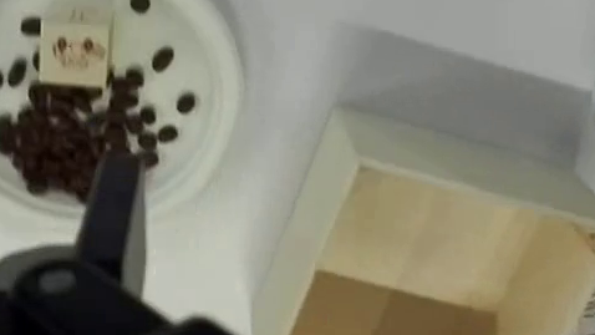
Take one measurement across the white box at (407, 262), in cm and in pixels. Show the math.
Actual size ≈ 14.5 cm
Opposite edges: (293, 215), (572, 330)
Apparent size = √((572 - 293)² + (330 - 215)²) = 302 px
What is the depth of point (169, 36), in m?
0.44
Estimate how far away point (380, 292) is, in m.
0.49
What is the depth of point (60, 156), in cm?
45.4
